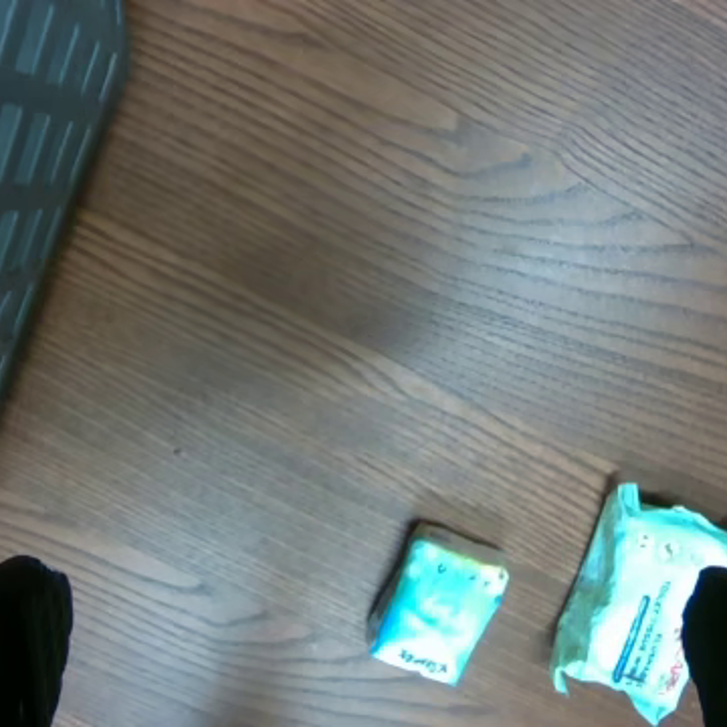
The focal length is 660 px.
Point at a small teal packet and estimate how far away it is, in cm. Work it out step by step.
Position in the image: (441, 596)
Edges: (406, 668), (470, 540)
Apparent size = √((470 - 406)² + (668 - 540)²) = 143 px
Real size ≈ 7.6 cm
Distance = focal length · real size / apparent size = 660 · 7.6 / 143 = 35.1 cm
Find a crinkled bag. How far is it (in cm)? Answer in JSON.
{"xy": [653, 548], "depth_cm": 33.6}
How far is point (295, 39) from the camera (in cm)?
30.6
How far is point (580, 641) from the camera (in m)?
0.347
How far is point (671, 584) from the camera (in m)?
0.338
